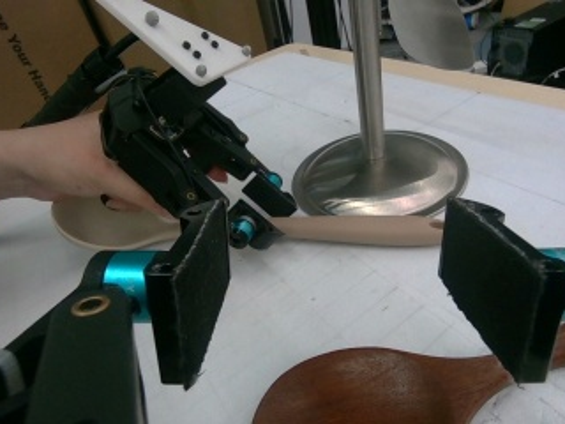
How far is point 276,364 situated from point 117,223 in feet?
0.62

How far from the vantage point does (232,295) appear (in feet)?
0.85

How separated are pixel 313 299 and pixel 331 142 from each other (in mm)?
201

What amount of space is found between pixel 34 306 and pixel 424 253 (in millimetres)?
289

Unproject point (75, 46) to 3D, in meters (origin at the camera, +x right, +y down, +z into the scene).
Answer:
(-0.907, -0.723, 1.702)

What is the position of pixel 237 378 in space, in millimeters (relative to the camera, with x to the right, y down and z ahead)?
(-24, 91, 210)

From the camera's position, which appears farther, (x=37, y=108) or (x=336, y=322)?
(x=37, y=108)

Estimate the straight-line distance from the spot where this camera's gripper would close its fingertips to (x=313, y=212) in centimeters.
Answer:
19.3

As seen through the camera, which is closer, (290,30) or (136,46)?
(290,30)

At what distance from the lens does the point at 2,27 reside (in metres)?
1.55

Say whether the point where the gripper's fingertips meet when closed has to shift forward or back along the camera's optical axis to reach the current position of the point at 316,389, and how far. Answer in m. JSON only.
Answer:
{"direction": "forward", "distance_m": 0.071}

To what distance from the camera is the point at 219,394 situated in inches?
8.09

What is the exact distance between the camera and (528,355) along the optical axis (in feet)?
0.23

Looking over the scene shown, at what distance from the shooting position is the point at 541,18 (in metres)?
1.39

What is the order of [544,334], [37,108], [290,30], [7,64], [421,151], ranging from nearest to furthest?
[544,334], [421,151], [290,30], [7,64], [37,108]

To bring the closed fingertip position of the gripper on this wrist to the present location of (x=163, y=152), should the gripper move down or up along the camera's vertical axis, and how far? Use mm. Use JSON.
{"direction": "up", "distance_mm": 41}

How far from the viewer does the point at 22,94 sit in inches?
65.87

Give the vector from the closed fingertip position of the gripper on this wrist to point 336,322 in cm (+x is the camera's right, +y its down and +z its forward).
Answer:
(1.8, 5.8, 11.2)

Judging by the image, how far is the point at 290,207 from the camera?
28.4 centimetres

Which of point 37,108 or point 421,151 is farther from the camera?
point 37,108

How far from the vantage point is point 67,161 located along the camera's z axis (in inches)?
10.07

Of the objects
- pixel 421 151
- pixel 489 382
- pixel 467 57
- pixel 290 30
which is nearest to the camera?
pixel 489 382

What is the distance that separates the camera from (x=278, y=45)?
213.9 cm

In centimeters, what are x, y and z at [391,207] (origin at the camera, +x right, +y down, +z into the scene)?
(8.2, -0.3, 28.5)

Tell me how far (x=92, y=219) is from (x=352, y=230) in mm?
209

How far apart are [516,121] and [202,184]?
29.9cm

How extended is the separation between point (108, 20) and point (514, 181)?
182.1cm
